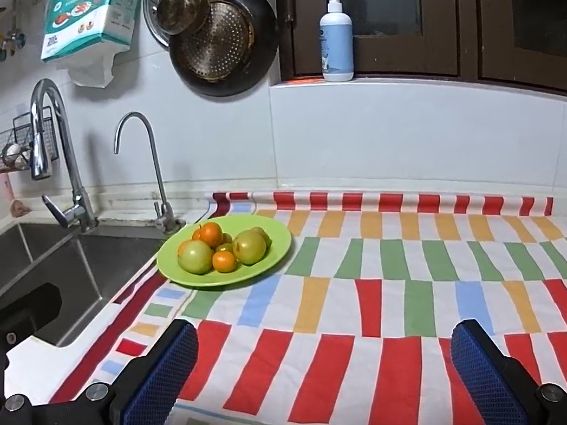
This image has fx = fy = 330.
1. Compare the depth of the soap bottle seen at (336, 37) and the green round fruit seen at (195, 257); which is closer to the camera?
It looks like the green round fruit is nearer.
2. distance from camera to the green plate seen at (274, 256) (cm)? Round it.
The depth is 48 centimetres.
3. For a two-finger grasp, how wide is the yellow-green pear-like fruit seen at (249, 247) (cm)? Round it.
Around 5 centimetres, I'd say.
